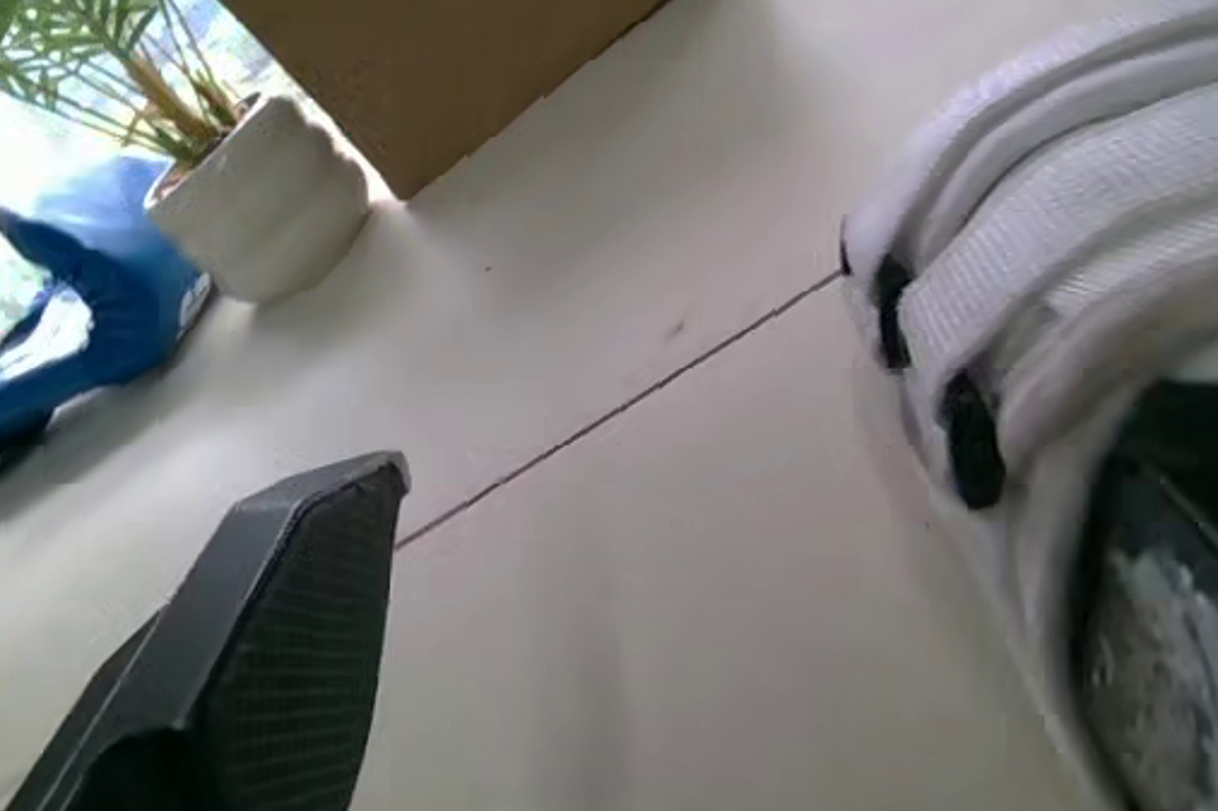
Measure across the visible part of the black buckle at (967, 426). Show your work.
Physical size ≈ 1.4 cm
Edge pixels: (957, 377), (986, 508)
Size in pixels = √((986 - 957)² + (508 - 377)²) = 134 px
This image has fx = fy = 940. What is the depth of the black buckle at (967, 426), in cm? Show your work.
Distance = focal length · physical size / size in pixels = 940 · 1.4 / 134 = 9.8 cm
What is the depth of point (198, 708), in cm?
6.0
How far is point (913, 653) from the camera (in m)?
0.134
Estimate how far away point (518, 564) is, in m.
0.204
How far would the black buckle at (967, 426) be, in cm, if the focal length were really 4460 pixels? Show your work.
Distance = focal length · physical size / size in pixels = 4460 · 1.4 / 134 = 46.6 cm
